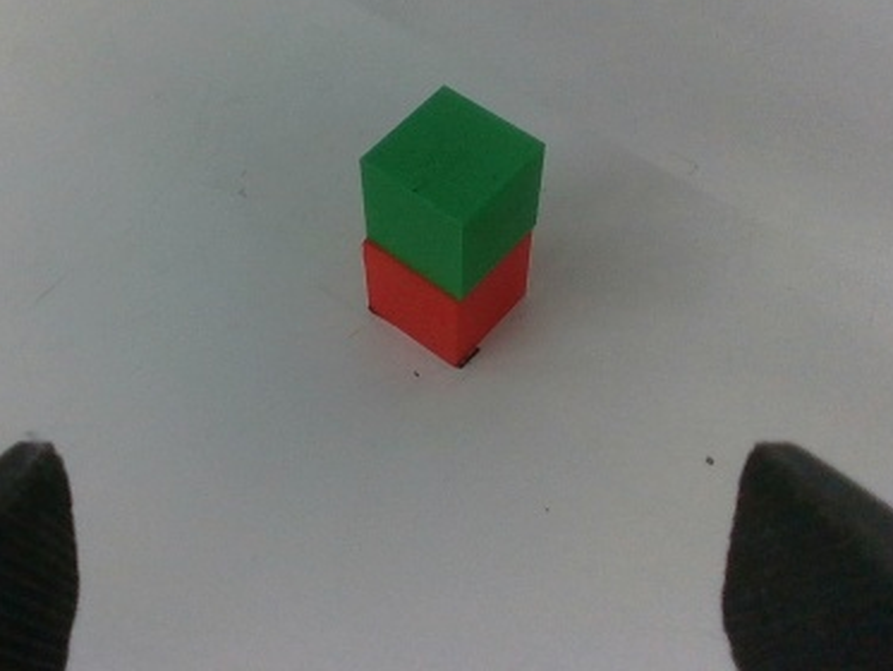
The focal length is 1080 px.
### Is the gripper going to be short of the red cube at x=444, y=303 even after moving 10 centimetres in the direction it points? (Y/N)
Y

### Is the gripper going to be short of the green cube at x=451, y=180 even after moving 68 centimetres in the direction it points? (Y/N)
N

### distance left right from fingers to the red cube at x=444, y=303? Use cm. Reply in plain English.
The lateral offset of the red cube at x=444, y=303 from the gripper fingertips is 3.2 centimetres right.

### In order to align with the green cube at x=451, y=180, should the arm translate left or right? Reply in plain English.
Aligning the TCP with the green cube at x=451, y=180 requires a shift to the right.

